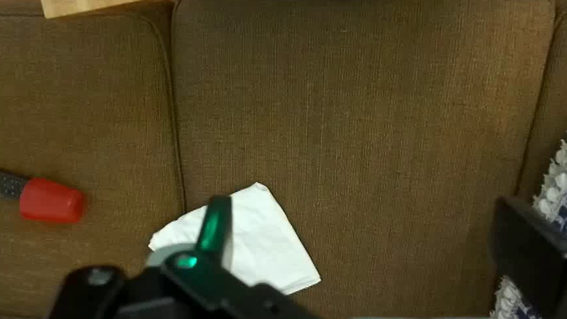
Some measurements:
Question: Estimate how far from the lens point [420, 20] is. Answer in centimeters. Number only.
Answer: 63.4

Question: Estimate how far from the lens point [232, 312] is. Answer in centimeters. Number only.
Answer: 8.9

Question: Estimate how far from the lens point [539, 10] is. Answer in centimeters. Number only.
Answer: 59.8

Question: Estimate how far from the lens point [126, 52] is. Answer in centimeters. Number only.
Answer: 76.1

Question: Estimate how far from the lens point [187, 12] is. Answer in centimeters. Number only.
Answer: 71.8

